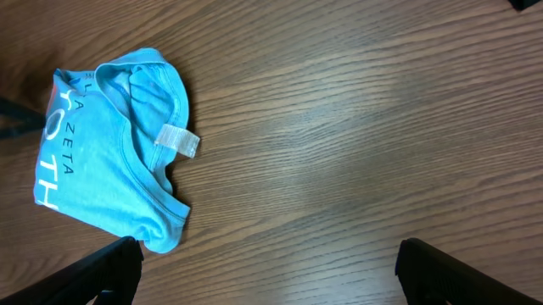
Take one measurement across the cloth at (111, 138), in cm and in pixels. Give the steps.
Physical size ≈ 19.4 cm
Edges: (111, 61), (111, 232)
Size in the image = 232 − 61 = 171 px
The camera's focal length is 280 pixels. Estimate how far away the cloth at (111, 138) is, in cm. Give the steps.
Distance from the camera = focal length × physical size / size in the image = 280 × 19.4 / 171 = 31.8 cm
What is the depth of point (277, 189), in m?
0.319
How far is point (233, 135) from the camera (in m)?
0.329
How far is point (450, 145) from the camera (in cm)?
27.8
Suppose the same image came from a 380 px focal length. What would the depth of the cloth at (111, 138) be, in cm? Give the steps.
Distance from the camera = focal length × physical size / size in the image = 380 × 19.4 / 171 = 43.1 cm
